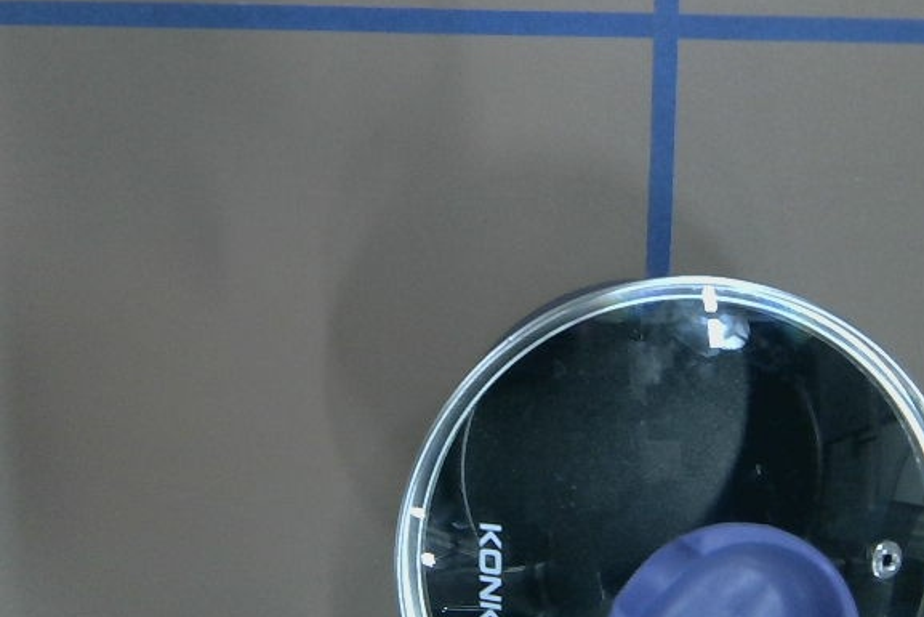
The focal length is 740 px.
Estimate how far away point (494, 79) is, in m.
0.305
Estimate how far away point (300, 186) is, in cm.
30.7
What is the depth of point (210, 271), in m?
0.308
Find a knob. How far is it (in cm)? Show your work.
Location: (737, 595)
Edges: (625, 585), (847, 585)
Span in pixels = 847 − 625 = 222 px
Actual span ≈ 5.4 cm
Depth = focal length × actual span ÷ span in pixels = 740 × 5.4 ÷ 222 = 18.0 cm
